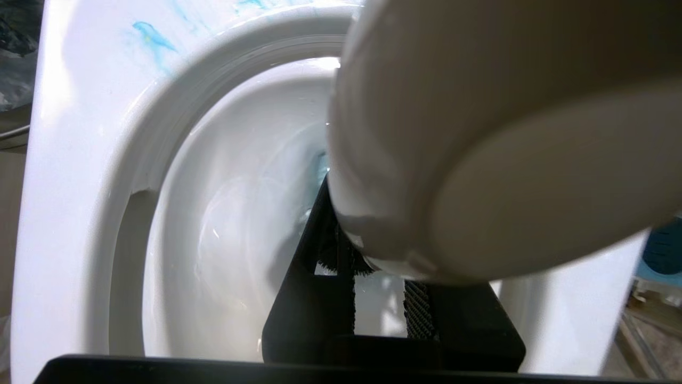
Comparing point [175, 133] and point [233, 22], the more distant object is point [175, 133].
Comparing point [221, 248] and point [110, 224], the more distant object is point [221, 248].
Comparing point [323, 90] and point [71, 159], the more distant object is point [323, 90].
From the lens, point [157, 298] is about 26.8cm away.
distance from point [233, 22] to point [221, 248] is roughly 20.4cm
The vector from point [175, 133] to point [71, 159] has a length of 6.4cm.
